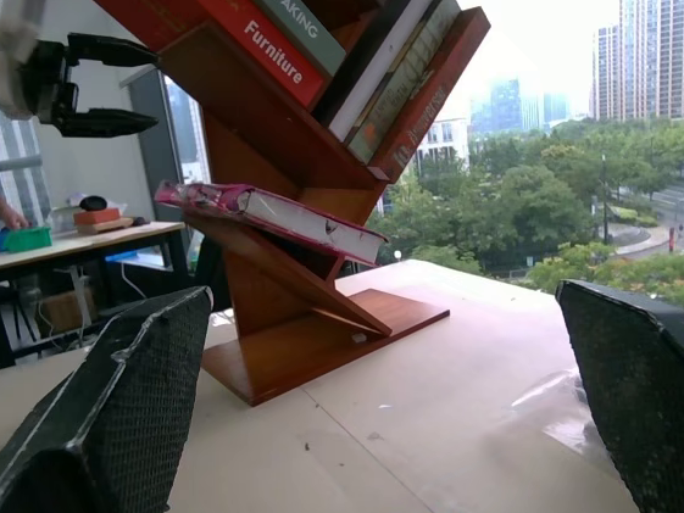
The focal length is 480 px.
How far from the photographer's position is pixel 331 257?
0.507m

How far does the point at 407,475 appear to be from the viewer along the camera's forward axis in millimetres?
345

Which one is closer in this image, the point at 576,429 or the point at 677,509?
the point at 677,509

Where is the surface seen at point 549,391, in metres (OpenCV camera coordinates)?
(0.186, 0.121, 0.430)

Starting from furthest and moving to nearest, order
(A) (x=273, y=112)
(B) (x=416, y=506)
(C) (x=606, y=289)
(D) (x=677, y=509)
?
(A) (x=273, y=112), (B) (x=416, y=506), (C) (x=606, y=289), (D) (x=677, y=509)

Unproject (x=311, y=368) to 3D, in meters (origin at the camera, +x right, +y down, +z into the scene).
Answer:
(-0.032, 0.118, 0.506)

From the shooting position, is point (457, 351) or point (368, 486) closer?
point (368, 486)

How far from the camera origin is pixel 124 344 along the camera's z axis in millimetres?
69

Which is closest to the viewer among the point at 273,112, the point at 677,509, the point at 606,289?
the point at 677,509

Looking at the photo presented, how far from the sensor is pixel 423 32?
530 mm

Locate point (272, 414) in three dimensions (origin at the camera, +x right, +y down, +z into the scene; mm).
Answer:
(-64, 145, 441)

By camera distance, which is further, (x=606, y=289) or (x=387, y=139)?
(x=387, y=139)

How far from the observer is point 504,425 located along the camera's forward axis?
15.33 inches

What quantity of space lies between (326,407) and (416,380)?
95mm

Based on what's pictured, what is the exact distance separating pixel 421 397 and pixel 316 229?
18.3 cm

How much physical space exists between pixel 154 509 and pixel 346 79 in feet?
1.550

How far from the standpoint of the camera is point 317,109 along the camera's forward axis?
0.483 metres

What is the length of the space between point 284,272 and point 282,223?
0.135 m

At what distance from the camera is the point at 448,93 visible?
1.731 ft

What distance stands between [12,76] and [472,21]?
1.514ft

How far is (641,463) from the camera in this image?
2.89 inches

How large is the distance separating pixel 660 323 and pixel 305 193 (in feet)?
1.887

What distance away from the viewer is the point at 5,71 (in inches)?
15.49
